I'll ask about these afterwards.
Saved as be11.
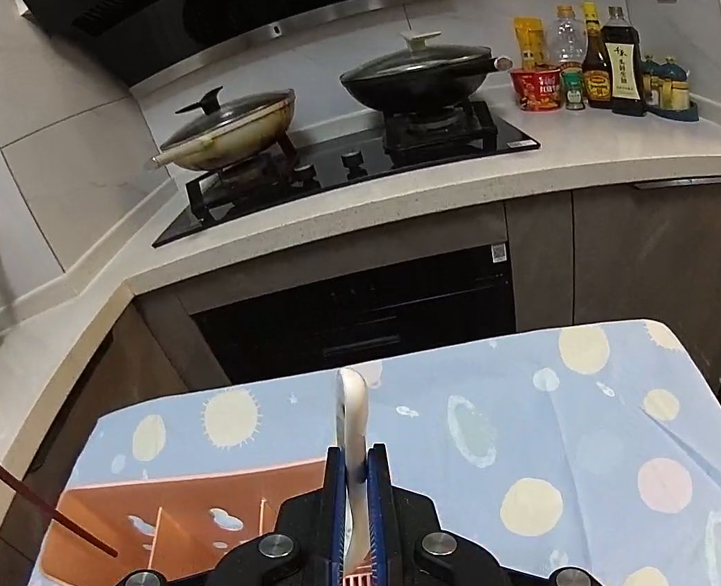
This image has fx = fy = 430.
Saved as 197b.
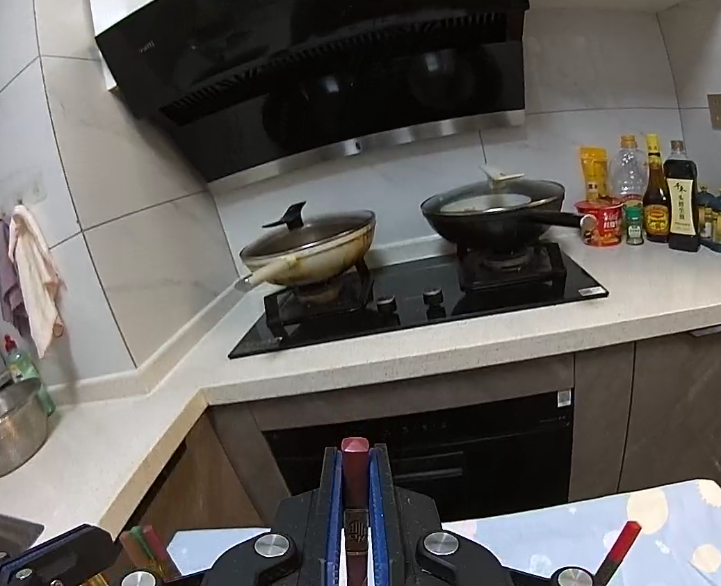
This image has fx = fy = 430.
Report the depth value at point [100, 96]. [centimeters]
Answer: Depth: 77.5 cm.
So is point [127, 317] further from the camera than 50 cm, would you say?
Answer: yes
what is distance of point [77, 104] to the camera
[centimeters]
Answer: The depth is 69.6 cm.
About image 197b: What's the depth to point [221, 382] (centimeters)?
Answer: I'd say 75.8 cm.
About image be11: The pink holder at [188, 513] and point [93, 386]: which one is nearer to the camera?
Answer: Pretty sure it's the pink holder at [188, 513].
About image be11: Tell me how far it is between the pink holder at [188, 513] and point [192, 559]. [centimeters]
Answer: About 3.3 cm apart.
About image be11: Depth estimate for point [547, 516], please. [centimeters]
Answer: That's 24.8 cm.
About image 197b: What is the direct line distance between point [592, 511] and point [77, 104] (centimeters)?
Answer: 108.8 cm
